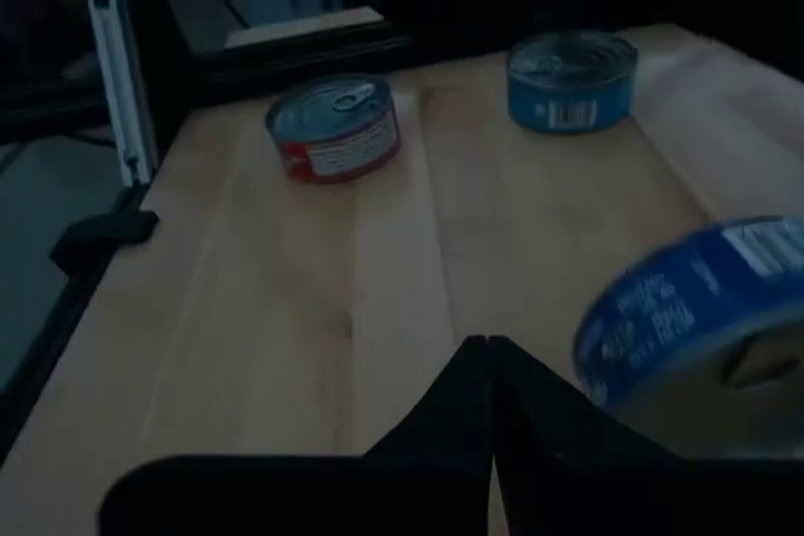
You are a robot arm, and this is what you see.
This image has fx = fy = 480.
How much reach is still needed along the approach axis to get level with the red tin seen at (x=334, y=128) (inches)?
8.1
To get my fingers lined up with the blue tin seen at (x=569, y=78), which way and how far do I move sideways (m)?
0.067 right
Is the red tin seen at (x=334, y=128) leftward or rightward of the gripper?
left
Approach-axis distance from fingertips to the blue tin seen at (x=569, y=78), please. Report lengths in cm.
22.3
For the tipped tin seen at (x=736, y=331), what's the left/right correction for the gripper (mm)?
53 right
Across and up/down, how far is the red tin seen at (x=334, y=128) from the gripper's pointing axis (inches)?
3.0 left, 1.3 up
